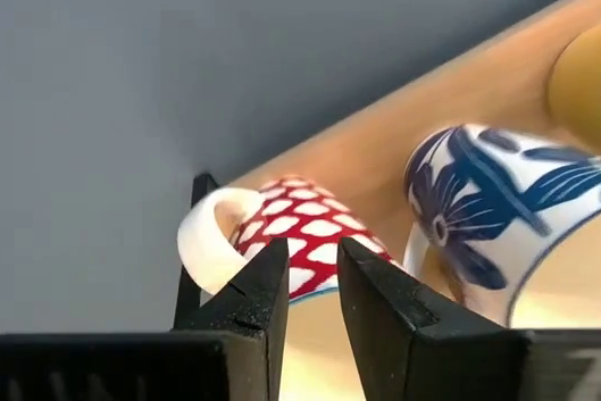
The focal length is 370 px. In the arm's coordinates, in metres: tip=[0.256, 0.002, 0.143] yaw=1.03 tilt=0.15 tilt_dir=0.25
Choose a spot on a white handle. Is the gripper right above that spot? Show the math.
White handle: pixel (202, 235)
Where the gripper would land: (275, 120)
Error right in the picture ≈ -0.038 m
Error up in the picture ≈ -0.012 m
Picture right, in the arm's axes = (cos(yaw), sin(yaw)) = (cos(1.03), sin(1.03)) = (0.515, 0.857)
Picture up, in the arm's axes = (-sin(yaw), cos(yaw)) = (-0.857, 0.515)
Move = error right × picture right + error up × picture up = -0.038 × (0.515, 0.857) + (-0.012) × (-0.857, 0.515) = (-0.009, -0.039) m
Target = tip + move = (0.256, 0.002) + (-0.009, -0.039) = (0.247, -0.037) m
Distance to move = √((-0.009)² + (-0.039)²) = 0.040 m
Lined up (within 0.02 m)? 0.040 ≥ 0.02, so no
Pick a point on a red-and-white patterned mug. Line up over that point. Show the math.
Red-and-white patterned mug: pixel (305, 232)
Where the gripper would land: (275, 120)
Error right in the picture ≈ 0.002 m
Error up in the picture ≈ -0.017 m
Picture right, in the arm's axes = (cos(yaw), sin(yaw)) = (cos(1.03), sin(1.03)) = (0.515, 0.857)
Picture up, in the arm's axes = (-sin(yaw), cos(yaw)) = (-0.857, 0.515)
Move = error right × picture right + error up × picture up = 0.002 × (0.515, 0.857) + (-0.017) × (-0.857, 0.515) = (0.016, -0.007) m
Target = tip + move = (0.256, 0.002) + (0.016, -0.007) = (0.272, -0.005) m
Distance to move = √(0.016² + (-0.007)²) = 0.017 m
Already lined up (within 0.02 m)? 0.017 < 0.02, so yes
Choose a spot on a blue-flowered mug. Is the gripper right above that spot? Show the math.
Blue-flowered mug: pixel (492, 208)
Where the gripper would land: (275, 120)
Error right in the picture ≈ 0.080 m
Error up in the picture ≈ -0.008 m
Picture right, in the arm's axes = (cos(yaw), sin(yaw)) = (cos(1.03), sin(1.03)) = (0.515, 0.857)
Picture up, in the arm's axes = (-sin(yaw), cos(yaw)) = (-0.857, 0.515)
Move = error right × picture right + error up × picture up = 0.080 × (0.515, 0.857) + (-0.008) × (-0.857, 0.515) = (0.048, 0.064) m
Target = tip + move = (0.256, 0.002) + (0.048, 0.064) = (0.304, 0.066) m
Distance to move = √(0.048² + 0.064²) = 0.080 m
Lined up (within 0.02 m)? 0.080 ≥ 0.02, so no
